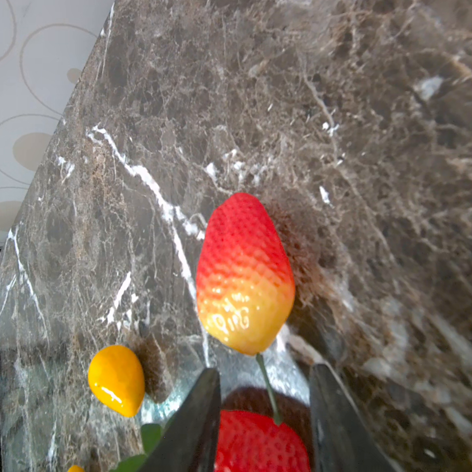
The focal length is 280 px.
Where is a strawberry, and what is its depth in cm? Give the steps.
Position in the image: (245, 274)
Edge pixels: (198, 262), (294, 285)
Size in pixels = sqrt((294 - 198)^2 + (285 - 262)^2) = 99 px
Real size: about 3.7 cm
Depth = focal length * real size / size in pixels = 280 * 3.7 / 99 = 10.5 cm
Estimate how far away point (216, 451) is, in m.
0.089
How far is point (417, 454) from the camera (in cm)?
8.5
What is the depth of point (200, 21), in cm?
17.9
